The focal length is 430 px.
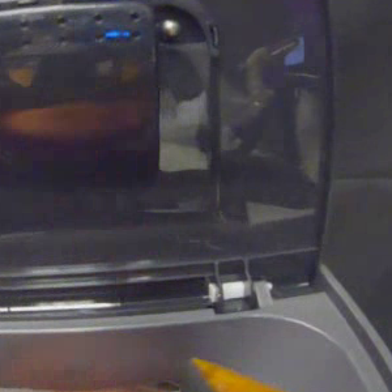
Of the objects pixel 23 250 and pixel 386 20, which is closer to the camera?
pixel 23 250

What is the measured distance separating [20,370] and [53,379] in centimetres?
2.4

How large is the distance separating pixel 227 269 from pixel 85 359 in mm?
123

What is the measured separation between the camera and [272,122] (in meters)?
0.27

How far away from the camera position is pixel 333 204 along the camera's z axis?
22.88 inches

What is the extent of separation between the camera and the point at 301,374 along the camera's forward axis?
0.27 meters

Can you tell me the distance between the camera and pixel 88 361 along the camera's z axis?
0.26 meters

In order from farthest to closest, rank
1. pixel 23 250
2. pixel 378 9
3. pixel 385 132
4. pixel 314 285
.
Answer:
pixel 385 132 → pixel 378 9 → pixel 314 285 → pixel 23 250

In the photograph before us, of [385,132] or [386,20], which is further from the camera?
[385,132]

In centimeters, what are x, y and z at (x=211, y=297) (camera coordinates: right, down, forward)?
(1.3, 8.2, 29.8)

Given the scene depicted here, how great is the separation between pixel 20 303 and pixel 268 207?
192 mm

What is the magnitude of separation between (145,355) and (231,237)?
0.11 metres

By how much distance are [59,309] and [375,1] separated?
0.51 meters

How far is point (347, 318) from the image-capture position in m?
0.28

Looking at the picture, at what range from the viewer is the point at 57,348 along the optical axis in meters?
0.25

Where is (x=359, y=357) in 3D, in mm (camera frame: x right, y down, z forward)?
(111, 114, 244)

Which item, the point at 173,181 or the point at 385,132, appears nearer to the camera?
the point at 173,181

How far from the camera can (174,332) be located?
264mm

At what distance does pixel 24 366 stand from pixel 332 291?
22.6 cm

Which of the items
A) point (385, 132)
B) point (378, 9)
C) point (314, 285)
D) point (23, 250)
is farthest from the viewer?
point (385, 132)

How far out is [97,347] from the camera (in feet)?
0.84

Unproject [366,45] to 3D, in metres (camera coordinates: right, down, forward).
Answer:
(0.222, -0.206, 0.470)

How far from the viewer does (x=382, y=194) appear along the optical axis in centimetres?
59.2
